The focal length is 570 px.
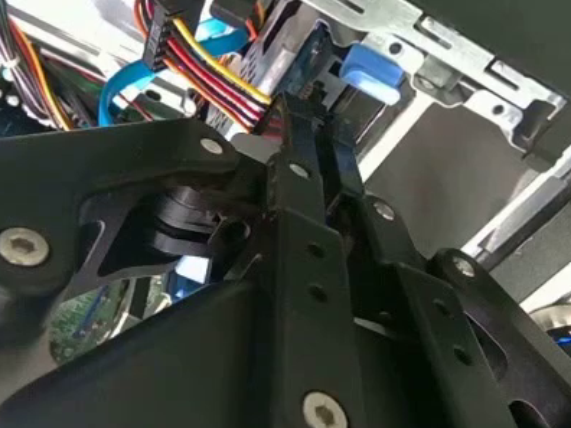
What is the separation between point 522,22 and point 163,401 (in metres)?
0.11

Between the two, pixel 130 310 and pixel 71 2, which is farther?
pixel 130 310

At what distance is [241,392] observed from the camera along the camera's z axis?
0.07 meters

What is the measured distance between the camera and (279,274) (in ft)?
0.28

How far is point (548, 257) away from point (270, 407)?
0.455 feet

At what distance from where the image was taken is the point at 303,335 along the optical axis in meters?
0.08

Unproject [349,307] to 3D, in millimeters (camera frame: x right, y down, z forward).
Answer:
(9, 14, 86)

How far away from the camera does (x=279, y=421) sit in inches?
2.53

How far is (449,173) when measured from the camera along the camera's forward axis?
24.2cm

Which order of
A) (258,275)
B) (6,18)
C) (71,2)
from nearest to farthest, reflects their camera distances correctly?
(258,275) → (6,18) → (71,2)

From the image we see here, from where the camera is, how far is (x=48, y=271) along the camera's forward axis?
2.81 inches

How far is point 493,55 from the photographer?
137 mm

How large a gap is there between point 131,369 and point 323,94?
11.2 cm

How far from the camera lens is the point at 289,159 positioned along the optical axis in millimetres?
129

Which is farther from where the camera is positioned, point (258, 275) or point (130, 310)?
point (130, 310)

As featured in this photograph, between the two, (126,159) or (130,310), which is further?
(130,310)

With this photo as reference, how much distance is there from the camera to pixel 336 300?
87 millimetres

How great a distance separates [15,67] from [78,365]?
0.21 metres

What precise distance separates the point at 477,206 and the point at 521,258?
1.06 inches

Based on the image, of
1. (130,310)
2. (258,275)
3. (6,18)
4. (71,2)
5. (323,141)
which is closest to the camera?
(258,275)

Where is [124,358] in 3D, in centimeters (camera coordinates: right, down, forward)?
(-2.0, 1.8, 7.1)

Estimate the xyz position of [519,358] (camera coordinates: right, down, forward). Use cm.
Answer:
(4.3, 2.6, 10.8)

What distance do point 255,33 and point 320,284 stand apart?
0.467ft
